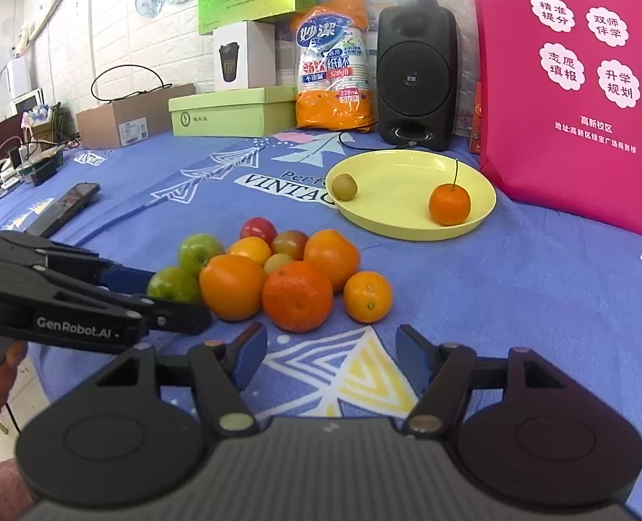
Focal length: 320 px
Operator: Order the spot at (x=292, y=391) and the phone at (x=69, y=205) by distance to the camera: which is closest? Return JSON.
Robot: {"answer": "spot at (x=292, y=391)"}
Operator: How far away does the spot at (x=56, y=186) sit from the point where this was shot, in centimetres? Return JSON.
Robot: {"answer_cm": 49.9}
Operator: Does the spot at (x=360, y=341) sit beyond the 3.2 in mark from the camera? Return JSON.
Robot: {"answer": true}
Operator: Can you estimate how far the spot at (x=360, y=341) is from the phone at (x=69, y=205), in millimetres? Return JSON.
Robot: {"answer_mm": 441}
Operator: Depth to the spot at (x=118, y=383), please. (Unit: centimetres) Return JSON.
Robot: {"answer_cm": 6.8}
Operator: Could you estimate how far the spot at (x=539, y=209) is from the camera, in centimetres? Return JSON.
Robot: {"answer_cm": 30.4}
